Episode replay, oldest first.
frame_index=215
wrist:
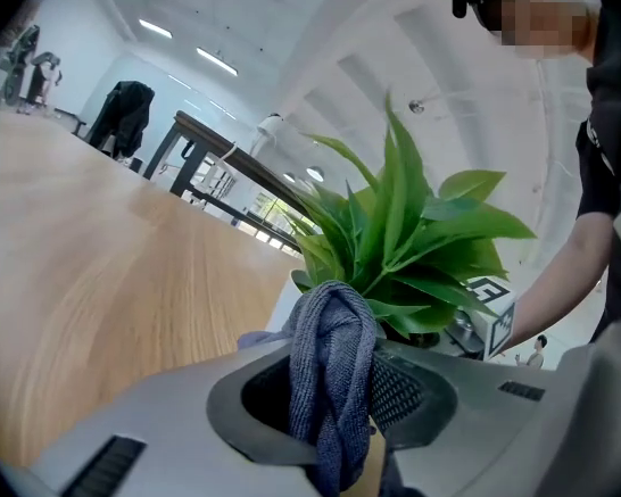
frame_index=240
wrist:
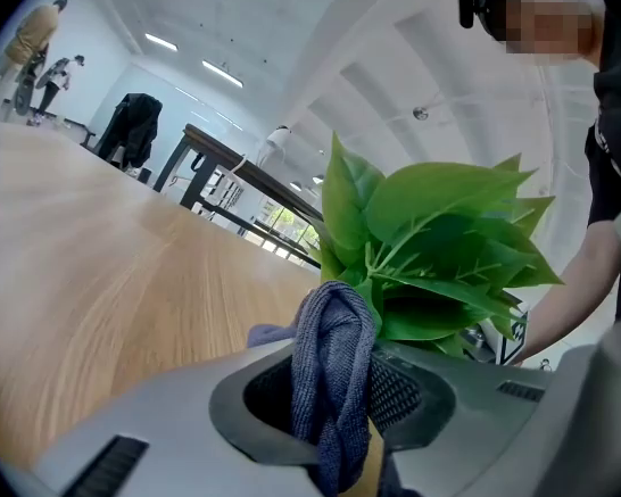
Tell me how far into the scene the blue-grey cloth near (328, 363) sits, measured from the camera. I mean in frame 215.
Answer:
0.082 m
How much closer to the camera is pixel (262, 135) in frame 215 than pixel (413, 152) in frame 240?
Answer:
2.136 m
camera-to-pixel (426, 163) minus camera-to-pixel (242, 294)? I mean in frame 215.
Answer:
2.607 m
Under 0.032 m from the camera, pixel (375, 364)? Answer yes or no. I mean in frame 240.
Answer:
No
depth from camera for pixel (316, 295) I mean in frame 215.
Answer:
0.094 m
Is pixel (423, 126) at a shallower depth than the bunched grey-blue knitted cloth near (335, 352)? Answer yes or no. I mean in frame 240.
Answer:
No
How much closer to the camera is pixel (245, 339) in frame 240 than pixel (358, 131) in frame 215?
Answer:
3.072 m
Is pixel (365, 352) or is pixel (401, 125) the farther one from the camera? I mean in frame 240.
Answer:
Pixel (401, 125)
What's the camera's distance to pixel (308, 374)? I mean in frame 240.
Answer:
0.076 m
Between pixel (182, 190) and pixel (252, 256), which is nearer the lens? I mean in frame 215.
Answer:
Pixel (252, 256)
